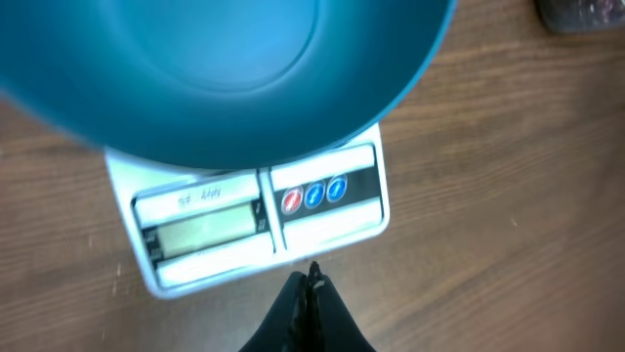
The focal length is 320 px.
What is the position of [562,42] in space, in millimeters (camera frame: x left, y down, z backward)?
(-203, -109, -256)

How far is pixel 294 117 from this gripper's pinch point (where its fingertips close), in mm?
75

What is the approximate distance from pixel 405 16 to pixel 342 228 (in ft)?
0.403

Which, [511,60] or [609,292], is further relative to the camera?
[609,292]

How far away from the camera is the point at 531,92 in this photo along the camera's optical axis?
25.1 centimetres

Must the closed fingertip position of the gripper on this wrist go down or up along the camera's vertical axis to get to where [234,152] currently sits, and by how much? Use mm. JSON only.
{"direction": "up", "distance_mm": 42}

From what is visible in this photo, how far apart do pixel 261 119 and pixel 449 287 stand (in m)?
0.196

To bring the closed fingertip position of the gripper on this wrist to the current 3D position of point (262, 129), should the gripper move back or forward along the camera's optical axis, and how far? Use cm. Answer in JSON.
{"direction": "forward", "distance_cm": 3.9}

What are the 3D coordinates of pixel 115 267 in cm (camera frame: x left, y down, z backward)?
(11.5, 5.3, -18.2)

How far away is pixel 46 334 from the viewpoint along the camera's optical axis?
176 millimetres

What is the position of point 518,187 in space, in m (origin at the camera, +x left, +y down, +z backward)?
(-0.164, 0.009, -0.253)

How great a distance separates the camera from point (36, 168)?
0.558 feet

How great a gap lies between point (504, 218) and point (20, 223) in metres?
0.321

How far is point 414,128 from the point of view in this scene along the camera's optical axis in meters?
0.226

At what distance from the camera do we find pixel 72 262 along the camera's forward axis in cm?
17.7

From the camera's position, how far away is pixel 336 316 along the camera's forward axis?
0.220ft

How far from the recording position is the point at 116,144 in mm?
92

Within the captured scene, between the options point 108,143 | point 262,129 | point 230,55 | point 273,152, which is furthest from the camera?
point 230,55

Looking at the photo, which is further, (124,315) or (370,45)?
(124,315)

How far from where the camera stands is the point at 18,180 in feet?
0.552

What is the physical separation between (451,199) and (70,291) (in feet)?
0.829

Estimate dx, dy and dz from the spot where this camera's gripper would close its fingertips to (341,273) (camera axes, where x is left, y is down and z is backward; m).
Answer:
(-0.020, 0.033, -0.123)

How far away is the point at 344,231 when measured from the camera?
201mm

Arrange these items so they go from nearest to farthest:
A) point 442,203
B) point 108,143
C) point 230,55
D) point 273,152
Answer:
point 108,143 → point 273,152 → point 230,55 → point 442,203

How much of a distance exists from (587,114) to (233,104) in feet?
0.968

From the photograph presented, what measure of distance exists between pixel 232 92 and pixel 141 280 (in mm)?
124

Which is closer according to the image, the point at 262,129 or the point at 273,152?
the point at 273,152
